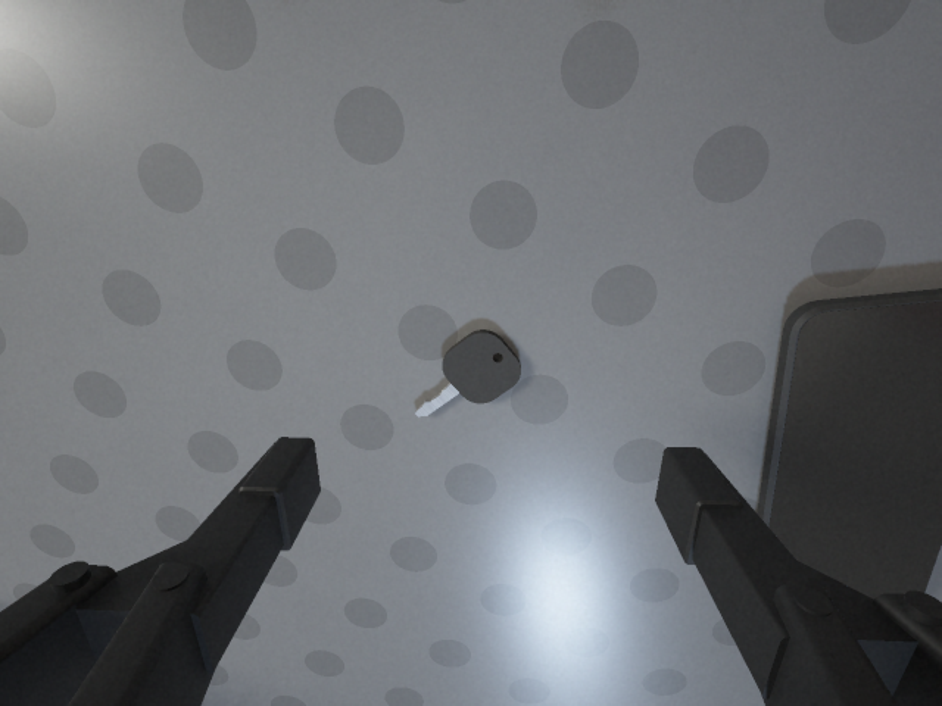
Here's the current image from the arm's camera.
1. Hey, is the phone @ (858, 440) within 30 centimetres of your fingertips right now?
Yep
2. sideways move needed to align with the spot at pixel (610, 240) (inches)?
Right 1.6 inches
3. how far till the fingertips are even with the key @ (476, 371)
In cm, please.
8.0 centimetres
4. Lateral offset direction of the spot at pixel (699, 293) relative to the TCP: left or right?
Right
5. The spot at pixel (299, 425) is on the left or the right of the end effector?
Left
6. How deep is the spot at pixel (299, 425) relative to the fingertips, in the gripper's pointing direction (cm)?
8.7 centimetres
